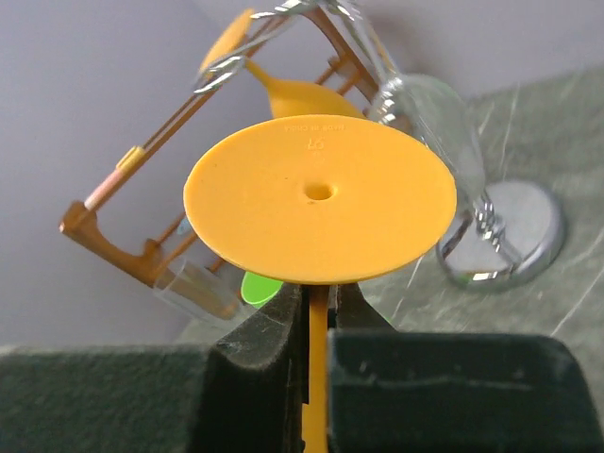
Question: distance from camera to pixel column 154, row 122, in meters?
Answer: It's roughly 0.853 meters from the lens.

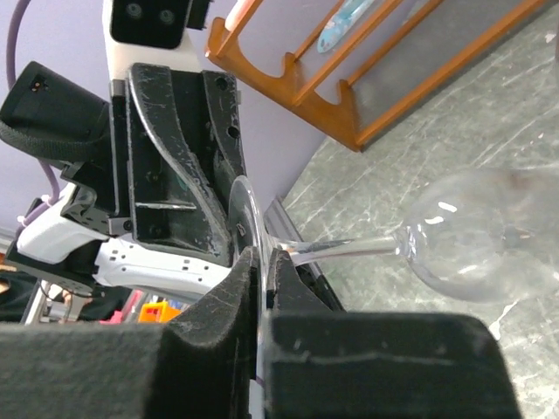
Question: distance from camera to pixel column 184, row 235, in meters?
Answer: It's roughly 0.199 meters from the lens.

